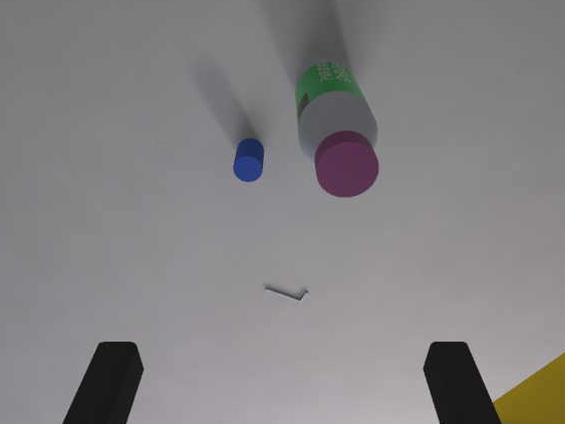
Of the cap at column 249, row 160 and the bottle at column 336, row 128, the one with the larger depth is the cap.
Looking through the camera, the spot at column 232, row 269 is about 402 millimeters away.
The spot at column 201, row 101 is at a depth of 310 millimeters.
